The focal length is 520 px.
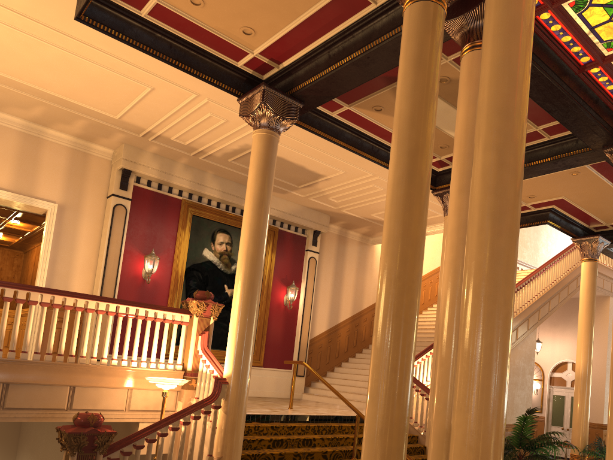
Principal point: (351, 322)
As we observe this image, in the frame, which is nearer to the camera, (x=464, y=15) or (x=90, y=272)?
(x=464, y=15)

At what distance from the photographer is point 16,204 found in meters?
9.59

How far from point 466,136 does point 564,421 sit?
16350 millimetres

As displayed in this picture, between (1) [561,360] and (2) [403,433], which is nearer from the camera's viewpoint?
(2) [403,433]

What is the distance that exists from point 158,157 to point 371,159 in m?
4.59

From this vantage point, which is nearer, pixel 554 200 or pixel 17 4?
pixel 17 4

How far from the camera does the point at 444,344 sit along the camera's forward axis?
4577 millimetres

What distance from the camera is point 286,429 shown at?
8.09m

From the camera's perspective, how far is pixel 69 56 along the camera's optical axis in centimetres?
727

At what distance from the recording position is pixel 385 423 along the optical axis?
3904 millimetres

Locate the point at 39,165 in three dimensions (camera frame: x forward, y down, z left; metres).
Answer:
(9.67, -2.92, 5.77)

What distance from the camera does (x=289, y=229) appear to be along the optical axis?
13.2 meters

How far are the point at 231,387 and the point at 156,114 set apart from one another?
518 centimetres

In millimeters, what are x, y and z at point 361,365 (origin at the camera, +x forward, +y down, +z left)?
(14056, 1157, -405)

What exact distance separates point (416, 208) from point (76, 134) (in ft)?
28.2

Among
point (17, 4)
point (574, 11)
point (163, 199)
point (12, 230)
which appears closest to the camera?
point (574, 11)

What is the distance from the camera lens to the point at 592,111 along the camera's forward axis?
684 centimetres

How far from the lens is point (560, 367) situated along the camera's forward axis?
19.1 metres

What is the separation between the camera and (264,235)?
688 cm

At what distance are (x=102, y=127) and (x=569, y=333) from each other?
1615 centimetres

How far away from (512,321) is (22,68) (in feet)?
27.0

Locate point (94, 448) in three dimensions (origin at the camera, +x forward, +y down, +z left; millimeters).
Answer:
(5498, 1325, 2650)

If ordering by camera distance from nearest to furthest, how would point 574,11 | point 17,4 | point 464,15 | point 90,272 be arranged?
point 464,15, point 574,11, point 17,4, point 90,272
